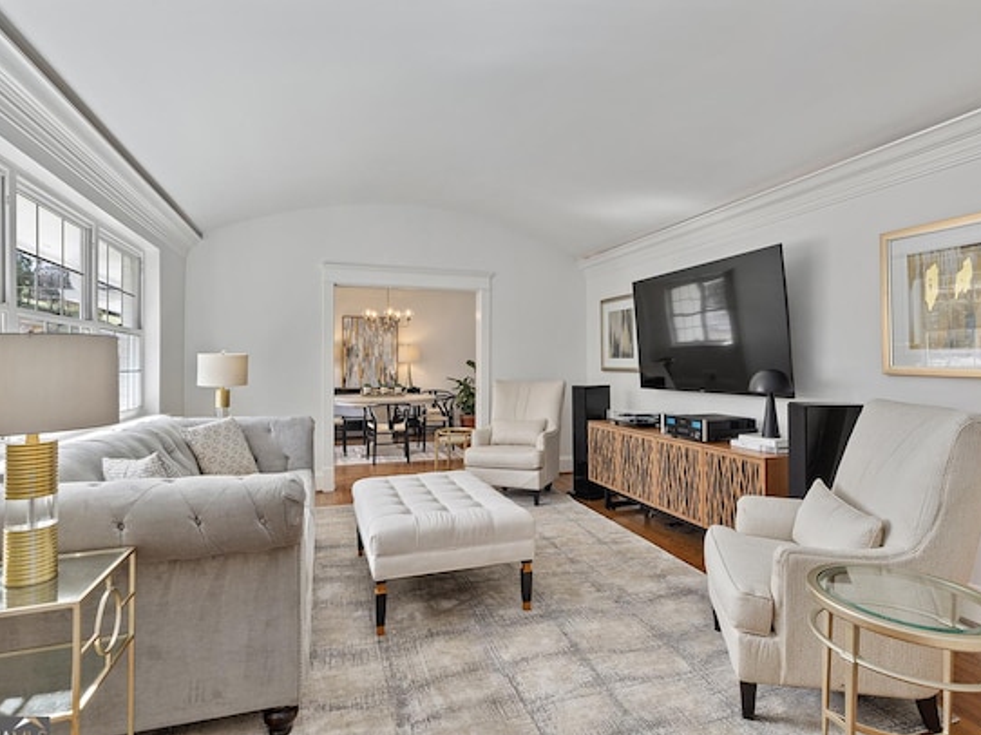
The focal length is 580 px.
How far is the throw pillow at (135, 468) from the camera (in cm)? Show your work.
Edge pixels: (101, 467), (165, 464)
True size ~ 24.5 cm
Size in pixels = sqrt((165 - 101)**2 + (467 - 464)**2) = 64 px
Distance = focal length * true size / size in pixels = 580 * 24.5 / 64 = 222.0 cm
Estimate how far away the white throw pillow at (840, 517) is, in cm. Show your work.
Edge pixels: (804, 497), (879, 547)
True size ~ 33.0 cm
Size in pixels = sqrt((879 - 804)**2 + (547 - 497)**2) = 90 px
Distance = focal length * true size / size in pixels = 580 * 33.0 / 90 = 212.7 cm
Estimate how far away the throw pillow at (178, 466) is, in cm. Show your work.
Edge pixels: (156, 455), (198, 475)
True size ~ 21.2 cm
Size in pixels = sqrt((198 - 156)**2 + (475 - 455)**2) = 47 px
Distance = focal length * true size / size in pixels = 580 * 21.2 / 47 = 261.6 cm
